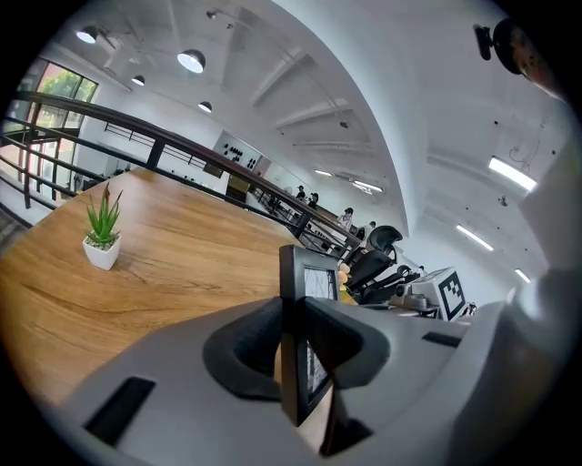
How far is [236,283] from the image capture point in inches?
11.38

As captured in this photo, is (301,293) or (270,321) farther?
(301,293)

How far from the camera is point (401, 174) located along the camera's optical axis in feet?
5.723

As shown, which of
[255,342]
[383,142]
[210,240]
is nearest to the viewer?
[255,342]

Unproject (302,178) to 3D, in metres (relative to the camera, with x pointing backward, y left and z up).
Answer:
(-5.404, -0.453, 2.144)

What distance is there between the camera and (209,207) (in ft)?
1.837

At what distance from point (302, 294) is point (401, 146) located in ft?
7.847

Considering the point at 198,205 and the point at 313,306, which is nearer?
the point at 313,306

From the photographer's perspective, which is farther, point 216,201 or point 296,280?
point 216,201

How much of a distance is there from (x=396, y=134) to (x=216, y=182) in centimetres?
524.1

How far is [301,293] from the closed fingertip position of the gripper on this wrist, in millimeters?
9

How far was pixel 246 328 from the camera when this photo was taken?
62 millimetres

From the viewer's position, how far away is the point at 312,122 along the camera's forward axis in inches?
141.59

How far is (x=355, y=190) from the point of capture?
5.048m

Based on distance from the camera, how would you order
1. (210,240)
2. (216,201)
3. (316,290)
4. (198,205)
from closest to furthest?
(316,290), (210,240), (198,205), (216,201)

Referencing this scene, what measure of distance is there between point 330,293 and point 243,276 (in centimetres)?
25.8

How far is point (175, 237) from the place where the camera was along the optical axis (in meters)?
0.284

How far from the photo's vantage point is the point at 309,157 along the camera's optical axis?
5.380 metres

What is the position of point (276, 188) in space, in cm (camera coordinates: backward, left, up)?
(-99.6, 10.8, 31.6)

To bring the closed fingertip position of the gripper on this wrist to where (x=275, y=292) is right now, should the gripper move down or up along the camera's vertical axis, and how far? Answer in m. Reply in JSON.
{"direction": "down", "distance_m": 0.108}

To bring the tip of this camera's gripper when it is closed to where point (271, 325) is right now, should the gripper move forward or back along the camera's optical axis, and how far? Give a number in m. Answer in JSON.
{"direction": "back", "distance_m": 0.029}

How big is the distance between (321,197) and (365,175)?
190.7 centimetres

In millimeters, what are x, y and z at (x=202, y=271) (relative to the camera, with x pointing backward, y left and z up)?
(-256, 189, -87)

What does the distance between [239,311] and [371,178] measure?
5603mm

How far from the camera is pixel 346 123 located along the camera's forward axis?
2.276m

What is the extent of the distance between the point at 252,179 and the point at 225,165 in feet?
0.641

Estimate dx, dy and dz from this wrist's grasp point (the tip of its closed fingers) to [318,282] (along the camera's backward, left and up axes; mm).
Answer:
(-9, -17, 6)
